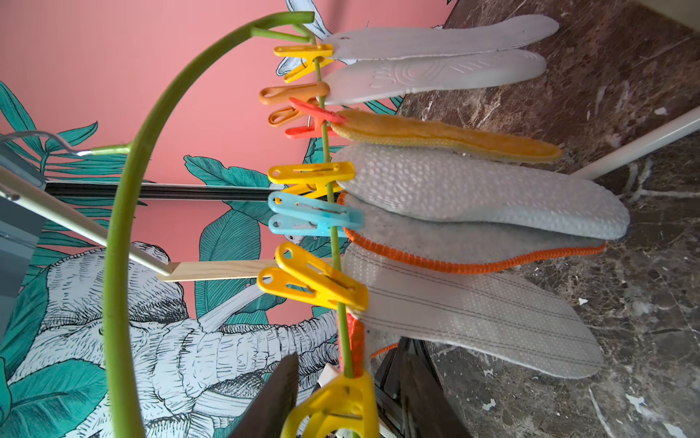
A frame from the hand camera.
**You're looking through the wrist camera. How would you move to aim straight at the yellow clip at (341, 406)?**
Left: 2 millimeters; down: 7 millimeters

**How far back from the lens is the yellow clip at (341, 406)?**
About 89 millimeters

